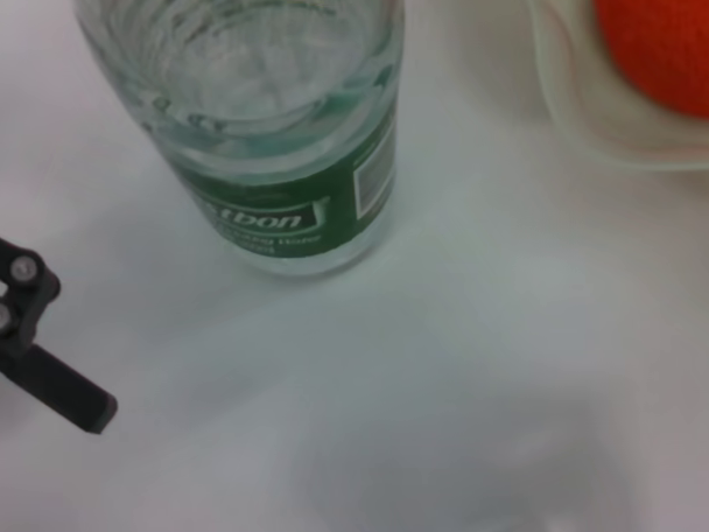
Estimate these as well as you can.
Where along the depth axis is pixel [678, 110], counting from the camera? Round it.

23 centimeters

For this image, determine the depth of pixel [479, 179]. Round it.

23 centimeters

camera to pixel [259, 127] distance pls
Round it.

13 centimeters

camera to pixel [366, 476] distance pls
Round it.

21 centimeters

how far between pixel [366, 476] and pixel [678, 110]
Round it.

15 centimeters

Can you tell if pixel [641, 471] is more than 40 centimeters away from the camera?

Nope

